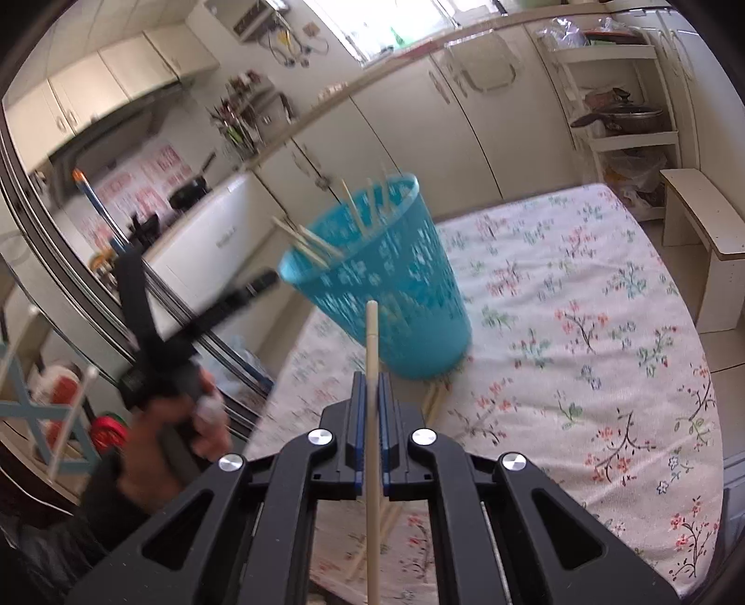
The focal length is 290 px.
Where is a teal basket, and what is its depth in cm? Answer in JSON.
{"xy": [396, 298], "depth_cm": 19.9}
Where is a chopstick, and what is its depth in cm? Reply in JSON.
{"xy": [371, 373], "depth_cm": 12.7}
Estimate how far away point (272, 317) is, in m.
1.411
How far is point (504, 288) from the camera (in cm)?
28.8
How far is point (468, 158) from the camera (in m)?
0.954
